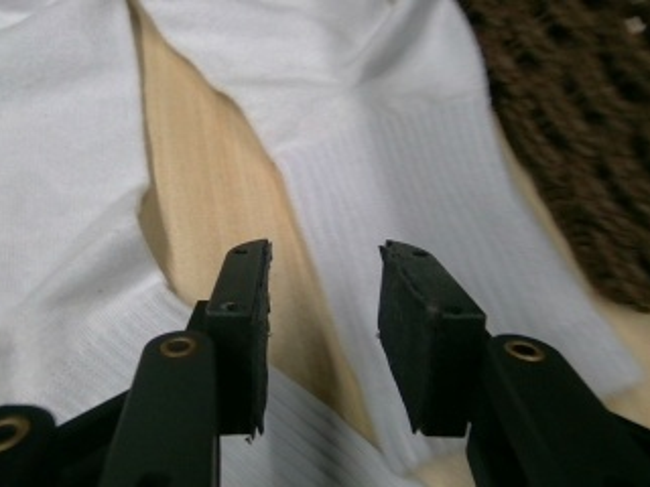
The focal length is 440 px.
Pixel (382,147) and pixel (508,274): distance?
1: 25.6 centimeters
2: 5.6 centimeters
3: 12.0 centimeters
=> 2
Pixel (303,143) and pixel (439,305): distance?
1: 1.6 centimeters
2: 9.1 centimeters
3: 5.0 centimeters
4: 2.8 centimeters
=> 2
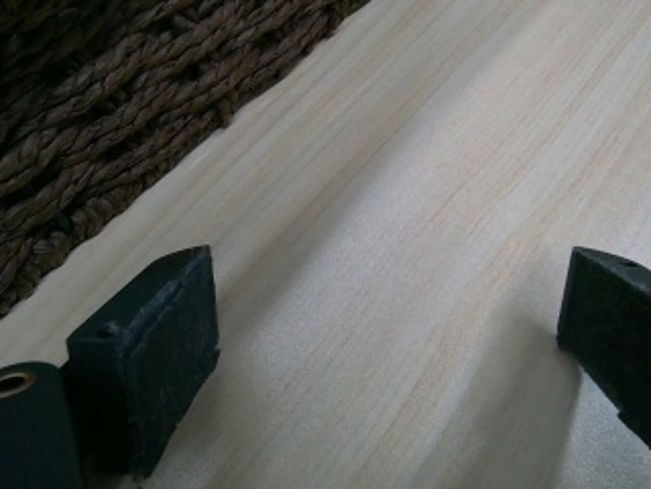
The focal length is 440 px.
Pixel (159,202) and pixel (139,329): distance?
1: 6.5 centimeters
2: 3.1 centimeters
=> 1
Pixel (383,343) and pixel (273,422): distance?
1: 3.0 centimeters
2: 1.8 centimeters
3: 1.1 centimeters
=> 1
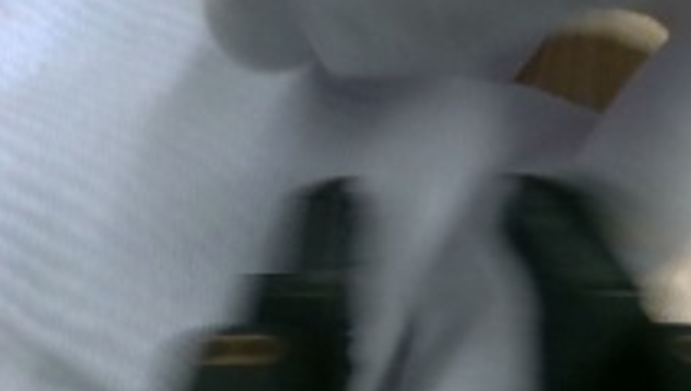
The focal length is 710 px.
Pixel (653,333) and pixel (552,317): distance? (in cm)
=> 1.2 centimeters
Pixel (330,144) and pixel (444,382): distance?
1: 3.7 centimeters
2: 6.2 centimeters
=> 1
